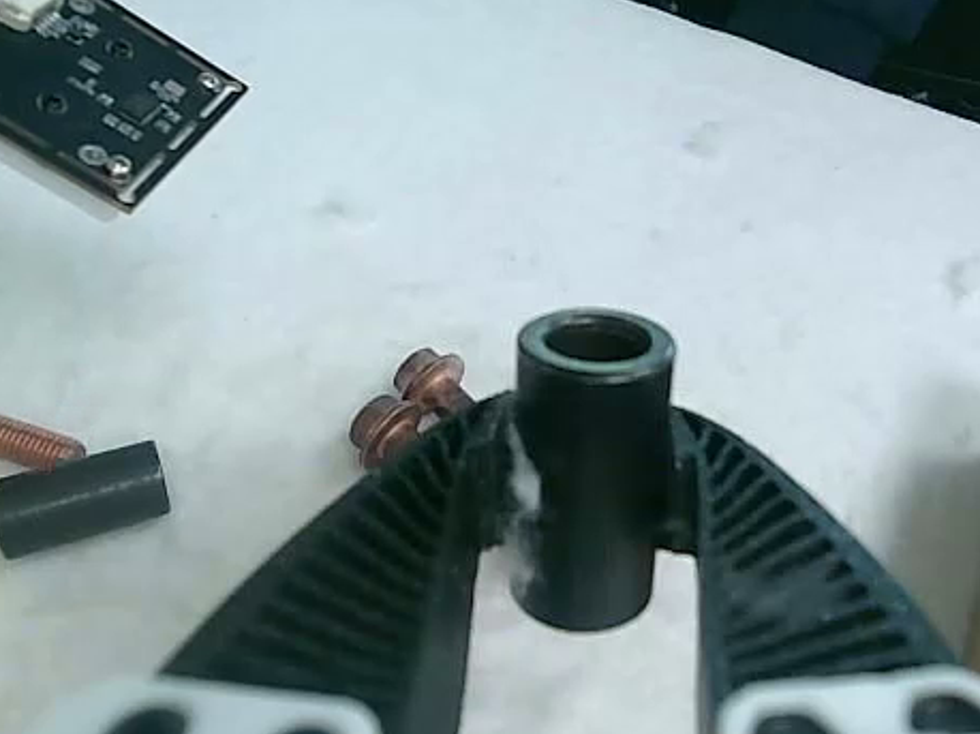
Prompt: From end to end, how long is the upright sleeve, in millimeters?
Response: 43mm.

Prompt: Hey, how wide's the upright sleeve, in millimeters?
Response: 21mm.

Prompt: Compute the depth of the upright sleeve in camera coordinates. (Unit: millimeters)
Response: 118mm.

